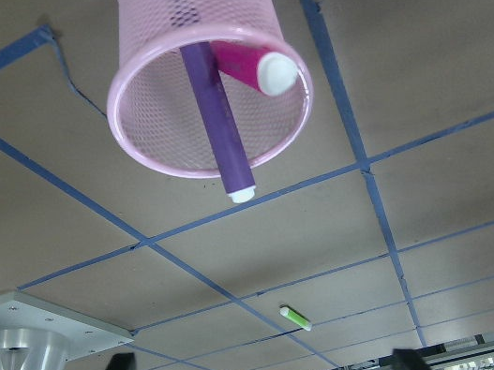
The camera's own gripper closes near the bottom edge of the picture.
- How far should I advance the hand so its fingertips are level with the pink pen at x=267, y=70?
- 0.6 centimeters
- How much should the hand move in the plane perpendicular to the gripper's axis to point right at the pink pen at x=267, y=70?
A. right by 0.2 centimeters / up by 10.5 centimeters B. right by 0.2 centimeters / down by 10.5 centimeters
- A
